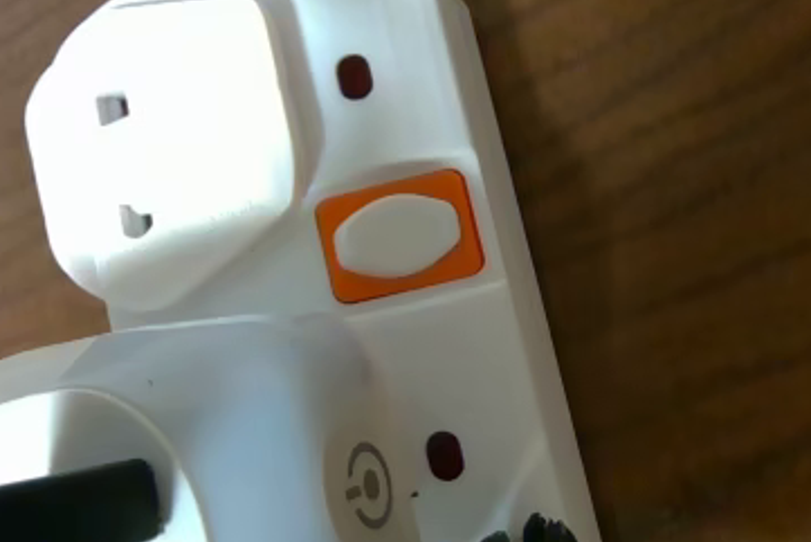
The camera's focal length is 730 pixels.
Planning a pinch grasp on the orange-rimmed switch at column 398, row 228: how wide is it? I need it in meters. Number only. 0.015
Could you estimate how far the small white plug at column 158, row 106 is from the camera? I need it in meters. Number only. 0.109
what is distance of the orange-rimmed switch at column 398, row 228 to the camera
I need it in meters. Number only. 0.103
